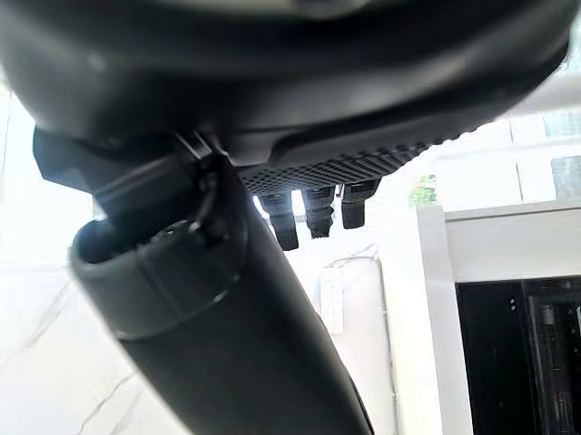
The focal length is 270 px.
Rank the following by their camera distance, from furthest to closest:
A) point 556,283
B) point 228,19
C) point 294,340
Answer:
point 556,283 > point 294,340 > point 228,19

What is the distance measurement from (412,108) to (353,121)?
13mm

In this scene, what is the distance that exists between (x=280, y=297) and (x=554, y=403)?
1.864 ft

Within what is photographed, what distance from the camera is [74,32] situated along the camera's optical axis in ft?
0.132

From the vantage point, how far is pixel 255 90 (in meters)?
0.055

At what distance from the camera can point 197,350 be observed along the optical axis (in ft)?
0.207

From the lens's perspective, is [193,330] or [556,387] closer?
[193,330]

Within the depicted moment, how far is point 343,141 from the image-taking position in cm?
6.9

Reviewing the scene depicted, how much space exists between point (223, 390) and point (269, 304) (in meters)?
0.023

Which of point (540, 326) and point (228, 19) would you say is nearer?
point (228, 19)

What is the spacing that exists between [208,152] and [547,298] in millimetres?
532

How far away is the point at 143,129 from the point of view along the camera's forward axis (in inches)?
2.14

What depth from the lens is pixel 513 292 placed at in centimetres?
40.7

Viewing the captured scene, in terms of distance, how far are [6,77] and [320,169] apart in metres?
0.077

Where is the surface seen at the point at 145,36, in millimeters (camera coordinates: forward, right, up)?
(44, -23, 31)

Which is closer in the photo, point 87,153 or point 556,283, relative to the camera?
point 87,153

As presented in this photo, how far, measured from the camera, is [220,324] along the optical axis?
0.207ft

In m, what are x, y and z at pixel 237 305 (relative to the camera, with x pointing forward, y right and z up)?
(0.064, -0.012, -0.018)

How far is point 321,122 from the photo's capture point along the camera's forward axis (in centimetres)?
6.4

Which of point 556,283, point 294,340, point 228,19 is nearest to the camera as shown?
point 228,19

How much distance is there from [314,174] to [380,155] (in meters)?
0.026

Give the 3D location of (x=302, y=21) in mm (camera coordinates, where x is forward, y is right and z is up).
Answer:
(47, 2, 35)

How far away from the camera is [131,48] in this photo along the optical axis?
0.045 m
